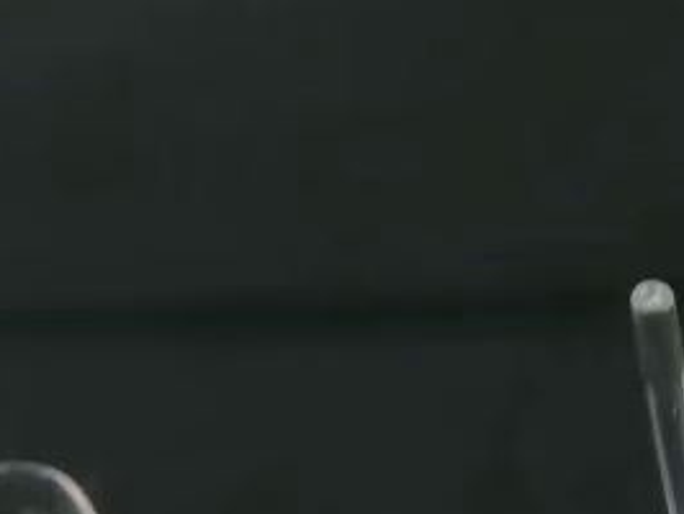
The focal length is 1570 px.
Which object lies further away from the lens, pixel (451, 186) or pixel (307, 497)? pixel (451, 186)
What's the z-distance of the black cloth at (464, 111) from the camera? 71.4 centimeters
Depth of pixel (513, 98) from the viewer? 71.5 centimeters
How far does pixel (81, 332) lie from the point of view of this shot? 64.7 centimeters
How far off is pixel (451, 186) from the black cloth at (464, 111)? 5.2 centimeters
How far back from the lens is pixel (595, 178)? 66.8 centimeters
What's the camera's distance to pixel (142, 96)? 75.6 centimeters
Can you tell how far pixel (430, 16) is from the camera? 77.0 centimeters
